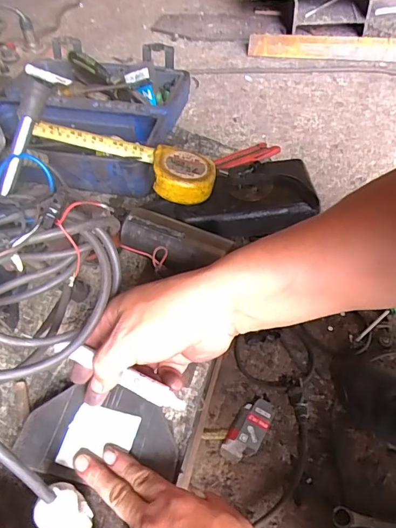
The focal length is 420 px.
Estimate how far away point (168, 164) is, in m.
0.477
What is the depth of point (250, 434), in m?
0.676
